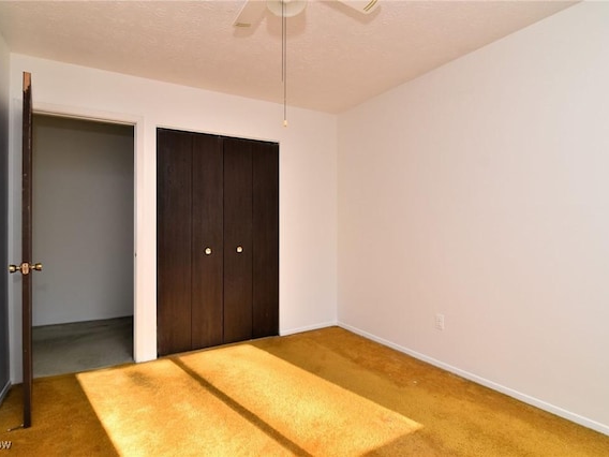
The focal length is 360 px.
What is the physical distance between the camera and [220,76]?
307 centimetres

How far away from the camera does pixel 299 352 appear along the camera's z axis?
10.9 ft

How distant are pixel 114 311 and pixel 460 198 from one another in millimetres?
4295

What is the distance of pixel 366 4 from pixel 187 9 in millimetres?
1092

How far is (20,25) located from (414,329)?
3719 millimetres

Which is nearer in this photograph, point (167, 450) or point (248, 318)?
point (167, 450)

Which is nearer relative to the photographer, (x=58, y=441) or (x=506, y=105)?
(x=58, y=441)

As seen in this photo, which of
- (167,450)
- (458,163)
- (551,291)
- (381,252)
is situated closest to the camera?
(167,450)

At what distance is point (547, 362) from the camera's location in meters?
2.32

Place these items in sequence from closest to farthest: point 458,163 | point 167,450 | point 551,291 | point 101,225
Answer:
point 167,450 → point 551,291 → point 458,163 → point 101,225

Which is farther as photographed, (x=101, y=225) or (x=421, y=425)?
(x=101, y=225)

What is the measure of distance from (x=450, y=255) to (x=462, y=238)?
177 mm

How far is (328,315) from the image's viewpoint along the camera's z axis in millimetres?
4173

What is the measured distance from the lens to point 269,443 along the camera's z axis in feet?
6.27

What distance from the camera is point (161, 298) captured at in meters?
3.17

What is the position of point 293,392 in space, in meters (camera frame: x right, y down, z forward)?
(-0.08, 1.15, 2.51)

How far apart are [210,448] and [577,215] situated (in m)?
2.49

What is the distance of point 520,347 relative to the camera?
2.47 m

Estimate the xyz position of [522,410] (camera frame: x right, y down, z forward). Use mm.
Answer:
(1395, 1164, 2322)

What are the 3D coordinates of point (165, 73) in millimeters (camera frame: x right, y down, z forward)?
(-1176, -1311, 2986)

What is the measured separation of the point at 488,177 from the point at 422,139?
706 millimetres

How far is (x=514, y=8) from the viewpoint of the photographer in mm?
2170

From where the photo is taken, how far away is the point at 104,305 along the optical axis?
4513mm
